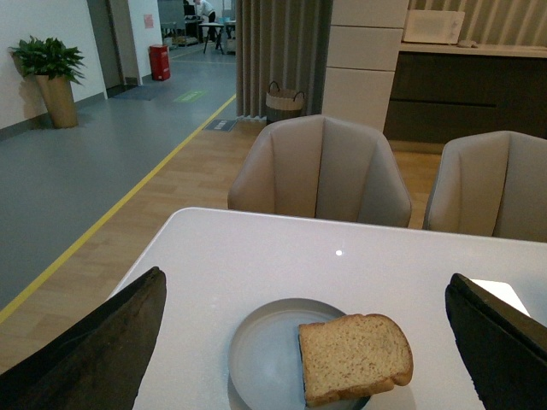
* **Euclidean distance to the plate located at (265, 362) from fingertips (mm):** 400
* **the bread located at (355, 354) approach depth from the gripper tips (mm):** 198
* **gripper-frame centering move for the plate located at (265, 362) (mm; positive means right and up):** (-19, -337)
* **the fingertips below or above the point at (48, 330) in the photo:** above
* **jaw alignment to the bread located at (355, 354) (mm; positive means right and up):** (+95, -299)
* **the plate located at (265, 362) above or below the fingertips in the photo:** below
